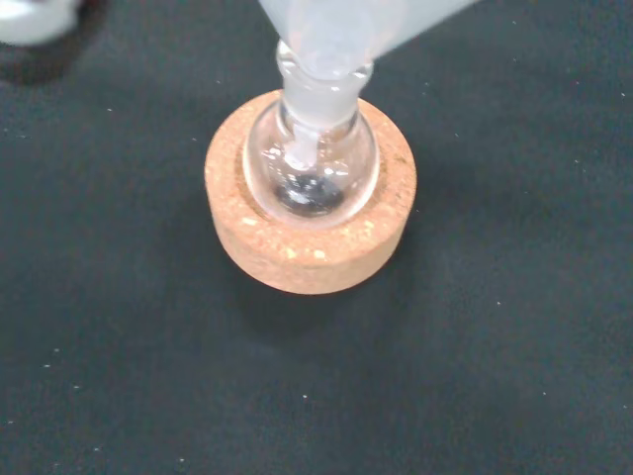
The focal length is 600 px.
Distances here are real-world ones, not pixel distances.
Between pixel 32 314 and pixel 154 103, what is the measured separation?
10.4 cm

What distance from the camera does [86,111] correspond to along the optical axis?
263mm

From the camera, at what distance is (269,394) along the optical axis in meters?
0.21

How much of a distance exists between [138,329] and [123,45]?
139 mm

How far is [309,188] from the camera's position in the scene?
0.21 meters

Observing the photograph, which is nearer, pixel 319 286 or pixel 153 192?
pixel 319 286

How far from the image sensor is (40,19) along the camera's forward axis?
272 millimetres

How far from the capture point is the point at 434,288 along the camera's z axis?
236 millimetres

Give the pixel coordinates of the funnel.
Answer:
(346, 30)

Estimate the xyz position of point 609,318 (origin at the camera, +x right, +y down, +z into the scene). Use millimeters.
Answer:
(112, 31, 235)

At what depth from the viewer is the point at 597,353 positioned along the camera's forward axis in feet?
0.75

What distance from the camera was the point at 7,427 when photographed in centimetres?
20.2

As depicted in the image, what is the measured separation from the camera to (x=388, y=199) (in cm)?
22.3

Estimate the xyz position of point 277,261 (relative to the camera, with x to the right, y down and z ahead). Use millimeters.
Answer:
(-15, 8, 213)

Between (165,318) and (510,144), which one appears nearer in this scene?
(165,318)

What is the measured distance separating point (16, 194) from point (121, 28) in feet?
0.32

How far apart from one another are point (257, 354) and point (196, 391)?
0.081ft
